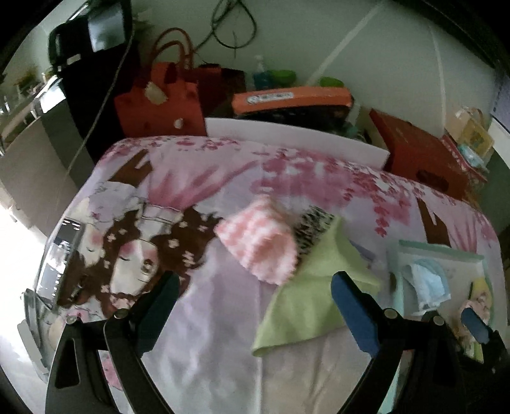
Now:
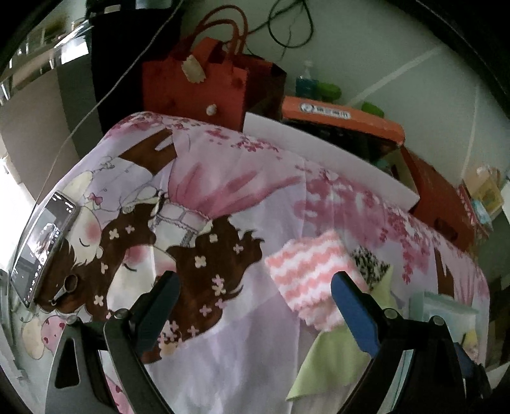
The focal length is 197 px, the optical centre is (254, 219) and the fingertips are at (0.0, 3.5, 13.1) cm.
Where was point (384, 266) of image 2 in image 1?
[332, 218]
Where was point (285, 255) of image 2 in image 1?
[227, 222]
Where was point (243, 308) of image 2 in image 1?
[208, 273]
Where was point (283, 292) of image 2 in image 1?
[235, 254]
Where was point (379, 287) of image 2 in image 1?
[325, 236]
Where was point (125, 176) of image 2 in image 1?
[114, 194]
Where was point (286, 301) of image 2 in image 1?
[239, 262]
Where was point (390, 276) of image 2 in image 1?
[336, 226]
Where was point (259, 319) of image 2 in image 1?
[221, 281]
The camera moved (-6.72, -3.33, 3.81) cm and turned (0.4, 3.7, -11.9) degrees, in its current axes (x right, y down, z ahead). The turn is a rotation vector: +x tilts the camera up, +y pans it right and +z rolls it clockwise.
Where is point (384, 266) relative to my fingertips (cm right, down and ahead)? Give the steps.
In image 1: (332, 218)
Lens distortion: too large to triangulate
Depth by eye: about 17.2 cm
Right of the camera: about 14.0 cm
Down from the camera: about 5.0 cm
From the fingertips = (right, down, depth) - fingertips = (14.0, 5.0, 17.2) - (0.0, 3.5, 13.1) = (14.0, 1.5, 4.1) cm
Is that point where the fingertips would close? no
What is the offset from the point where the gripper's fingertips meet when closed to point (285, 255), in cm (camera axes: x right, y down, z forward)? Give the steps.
In image 1: (227, 222)
Lens distortion: small
Corrected for the turn = (227, 222) rotated by (-0.4, -3.7, 11.9) degrees = (214, 216)
Disparity in x = 214 - 285 = -71 px
Pixels from centre = 214 - 254 = -40 px
Depth = (focal length * move right - pixels from centre * move ahead) / disparity = (197 * (-6.72) - (-40) * 3.81) / (-71) = (-1323.84 - (-152.4)) / (-71) = -1171.44 / (-71) = 16.5 cm
Right of the camera = (x - centre x) * depth / focal length = (285 - 254) * 16.5 / 197 = 2.6 cm
Down from the camera = (y - centre y) * depth / focal length = (255 - 219) * 16.5 / 197 = 3.0 cm
From the fingertips = (right, down, depth) - fingertips = (2.6, 3.0, 16.5) - (0.0, 3.5, 13.1) = (2.6, -0.5, 3.4) cm
Is that point where the fingertips would close? no
